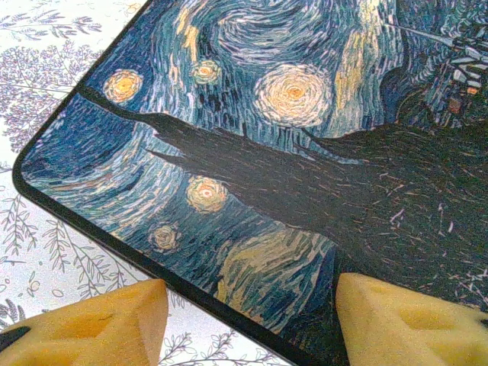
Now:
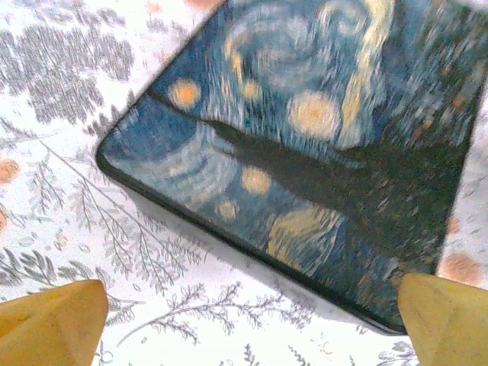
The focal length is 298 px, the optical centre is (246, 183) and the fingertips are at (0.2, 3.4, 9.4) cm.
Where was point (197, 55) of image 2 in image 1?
[142, 33]
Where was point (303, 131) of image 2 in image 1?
[276, 118]
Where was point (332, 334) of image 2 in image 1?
out of view
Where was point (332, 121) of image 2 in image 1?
[319, 101]
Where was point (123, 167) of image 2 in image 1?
[42, 185]
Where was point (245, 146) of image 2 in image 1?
[192, 147]
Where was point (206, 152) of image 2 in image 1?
[143, 159]
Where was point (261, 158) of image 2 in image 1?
[213, 161]
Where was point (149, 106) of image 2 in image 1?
[78, 107]
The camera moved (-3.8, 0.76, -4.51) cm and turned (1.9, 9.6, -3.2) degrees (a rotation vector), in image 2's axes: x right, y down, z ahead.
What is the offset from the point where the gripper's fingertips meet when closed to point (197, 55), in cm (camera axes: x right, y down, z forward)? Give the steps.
In image 1: (142, 33)
Lens distortion: small
Corrected for the turn = (142, 33) rotated by (-1.9, -9.6, 3.2) degrees = (93, 27)
Shift in x = 93 - 197 = -104 px
Pixels from centre = 93 - 246 = -153 px
Depth = (focal length × move right - pixels from centre × move ahead) / shift = (298 × (-3.8) - (-153) × (-4.51)) / (-104) = (-1132.4 - 690.03) / (-104) = -1822.43 / (-104) = 17.5 cm
Right of the camera = (x - centre x) × depth / focal length = (197 - 246) × 17.5 / 298 = -2.9 cm
Down from the camera = (y - centre y) × depth / focal length = (55 - 183) × 17.5 / 298 = -7.5 cm
From the fingertips = (right, down, depth) - fingertips = (-2.9, -7.5, 17.5) - (0.2, 3.4, 9.4) = (-3.1, -10.9, 8.1) cm
Would closing now pinch that exact spot? no
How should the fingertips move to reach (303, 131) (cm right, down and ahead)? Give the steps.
In image 1: (276, 118)
Lens distortion: small
Corrected for the turn = (276, 118) rotated by (-1.9, -9.6, 3.2) degrees = (229, 129)
Shift in x = 229 - 303 = -74 px
Pixels from centre = 229 - 246 = -17 px
Depth = (focal length × move right - pixels from centre × move ahead) / shift = (298 × (-3.8) - (-17) × (-4.51)) / (-74) = (-1132.4 - 76.67) / (-74) = -1209.07 / (-74) = 16.3 cm
Right of the camera = (x - centre x) × depth / focal length = (303 - 246) × 16.3 / 298 = 3.1 cm
Down from the camera = (y - centre y) × depth / focal length = (131 - 183) × 16.3 / 298 = -2.8 cm
From the fingertips = (right, down, depth) - fingertips = (3.1, -2.8, 16.3) - (0.2, 3.4, 9.4) = (2.9, -6.2, 6.9) cm
Would closing now pinch that exact spot? no
